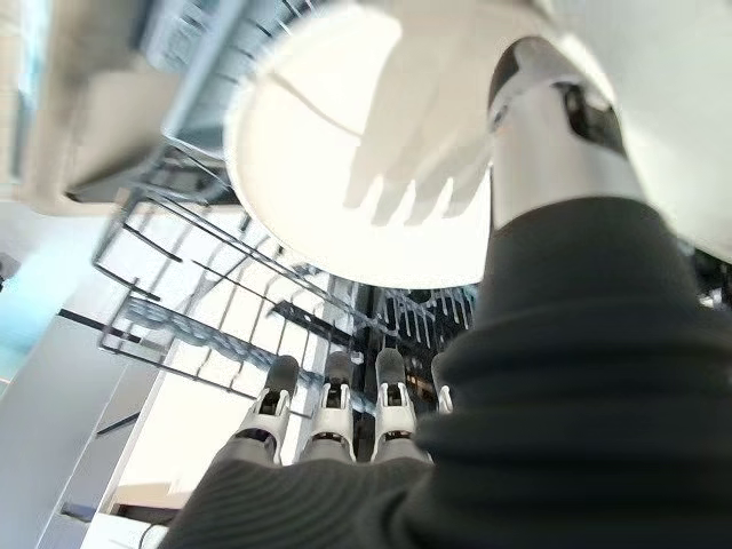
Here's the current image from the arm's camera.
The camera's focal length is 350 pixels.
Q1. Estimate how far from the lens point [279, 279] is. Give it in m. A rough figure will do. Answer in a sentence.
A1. Looking through the camera, point [279, 279] is about 0.44 m away.

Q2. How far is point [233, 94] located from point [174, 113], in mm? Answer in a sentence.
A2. Between point [233, 94] and point [174, 113], the distance is 43 mm.

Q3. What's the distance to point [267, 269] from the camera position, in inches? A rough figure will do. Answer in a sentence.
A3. Along the camera's viewing axis, point [267, 269] is 17 in out.

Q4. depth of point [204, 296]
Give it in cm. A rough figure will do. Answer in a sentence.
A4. From where the picture was taken, point [204, 296] is about 39 cm away.

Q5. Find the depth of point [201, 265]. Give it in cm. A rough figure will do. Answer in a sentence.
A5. The depth of point [201, 265] is 40 cm.

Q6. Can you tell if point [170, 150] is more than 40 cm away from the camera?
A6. No.

